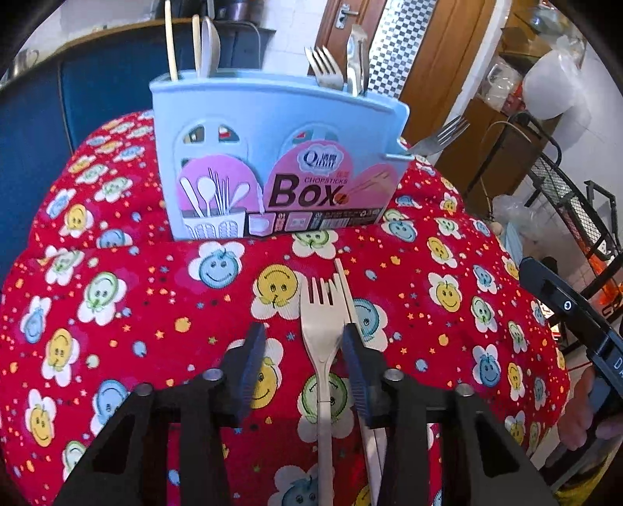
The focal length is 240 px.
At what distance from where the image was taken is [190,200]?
0.132m

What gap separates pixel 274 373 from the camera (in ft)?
0.390

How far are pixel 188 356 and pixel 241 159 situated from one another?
0.113m

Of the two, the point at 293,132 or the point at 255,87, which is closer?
the point at 255,87

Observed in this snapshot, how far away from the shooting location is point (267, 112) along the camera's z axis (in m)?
0.105

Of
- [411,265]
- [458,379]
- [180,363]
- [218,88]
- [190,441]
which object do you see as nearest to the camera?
[190,441]

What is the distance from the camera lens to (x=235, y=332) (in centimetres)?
12.8

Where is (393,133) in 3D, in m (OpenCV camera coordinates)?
(0.079, -0.120, 0.184)

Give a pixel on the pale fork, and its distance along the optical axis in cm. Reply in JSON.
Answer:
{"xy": [322, 343], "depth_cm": 12.8}

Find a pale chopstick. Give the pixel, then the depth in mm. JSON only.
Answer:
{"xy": [346, 288], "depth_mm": 155}

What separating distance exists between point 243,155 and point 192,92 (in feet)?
0.156

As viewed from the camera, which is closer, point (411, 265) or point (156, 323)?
point (156, 323)

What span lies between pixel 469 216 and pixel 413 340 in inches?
9.39

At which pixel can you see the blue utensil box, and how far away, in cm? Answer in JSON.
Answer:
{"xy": [272, 155], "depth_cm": 12.6}

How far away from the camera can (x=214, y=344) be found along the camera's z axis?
12.1 centimetres

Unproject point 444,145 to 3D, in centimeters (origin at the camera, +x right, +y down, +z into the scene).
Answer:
(11.2, -9.7, 15.3)

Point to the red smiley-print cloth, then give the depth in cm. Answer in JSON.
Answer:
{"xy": [116, 311], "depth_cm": 11.3}

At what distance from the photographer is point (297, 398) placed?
0.370 feet

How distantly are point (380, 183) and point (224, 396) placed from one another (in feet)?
0.573

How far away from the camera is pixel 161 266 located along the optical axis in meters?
0.139

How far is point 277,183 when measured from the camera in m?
0.142
